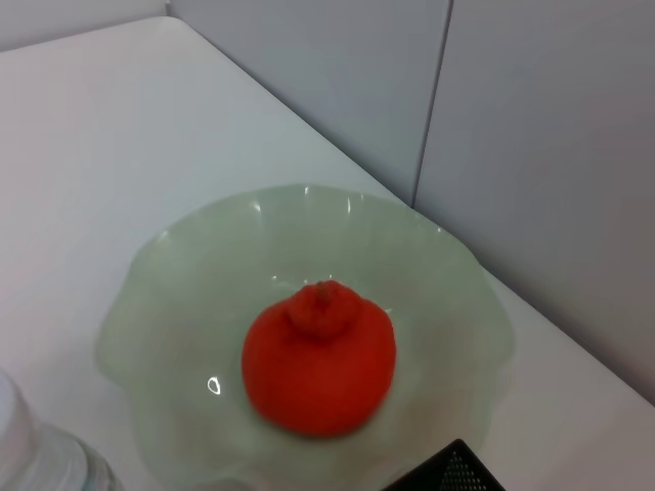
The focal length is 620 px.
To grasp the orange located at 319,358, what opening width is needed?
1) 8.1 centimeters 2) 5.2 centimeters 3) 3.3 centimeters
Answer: 1
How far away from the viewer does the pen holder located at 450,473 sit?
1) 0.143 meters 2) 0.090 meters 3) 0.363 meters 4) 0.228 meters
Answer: 4
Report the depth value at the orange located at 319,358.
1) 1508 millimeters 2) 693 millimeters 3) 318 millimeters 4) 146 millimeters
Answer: 3
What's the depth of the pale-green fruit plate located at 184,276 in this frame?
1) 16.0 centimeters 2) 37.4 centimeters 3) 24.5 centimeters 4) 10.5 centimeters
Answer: 2
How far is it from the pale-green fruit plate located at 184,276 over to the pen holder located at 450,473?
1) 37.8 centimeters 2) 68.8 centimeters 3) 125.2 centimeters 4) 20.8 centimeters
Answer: 4
